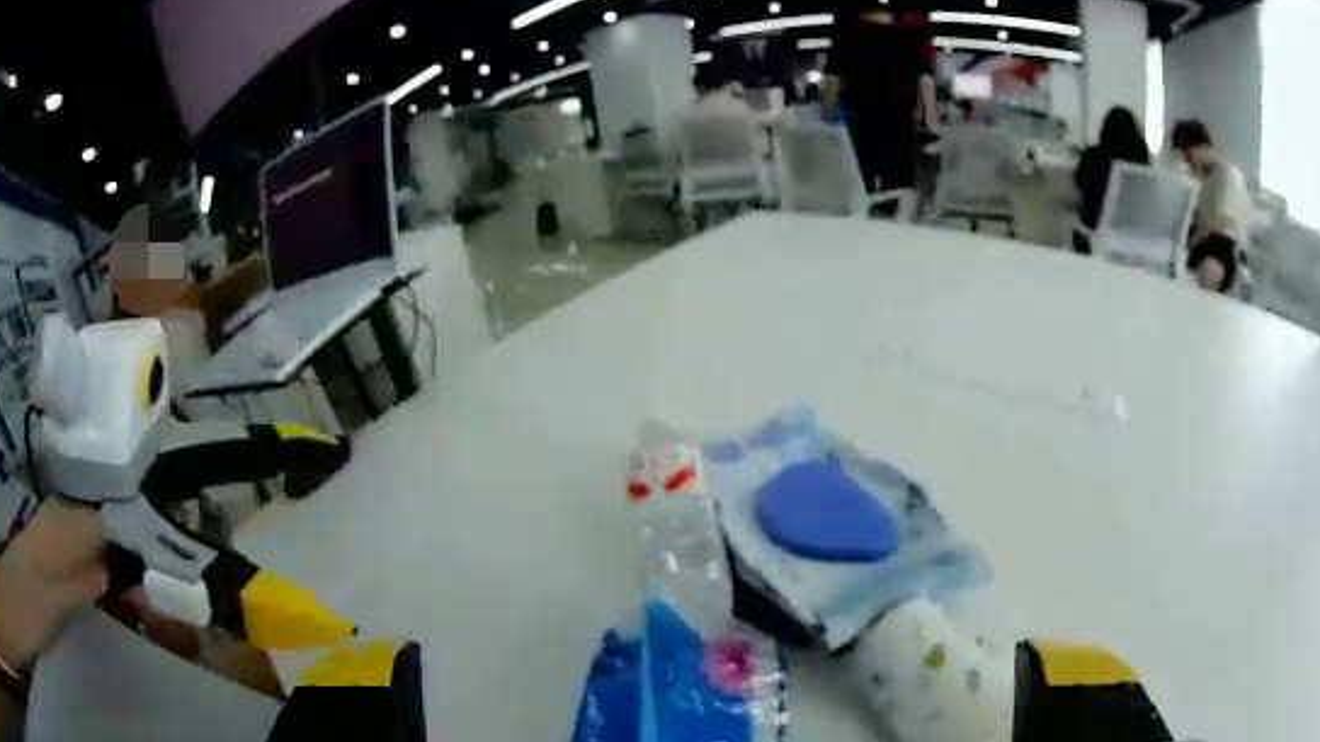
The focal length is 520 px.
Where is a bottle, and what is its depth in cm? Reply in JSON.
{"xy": [685, 568], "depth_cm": 25.8}
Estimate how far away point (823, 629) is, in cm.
21.7
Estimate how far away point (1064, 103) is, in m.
3.534
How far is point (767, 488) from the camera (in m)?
0.337
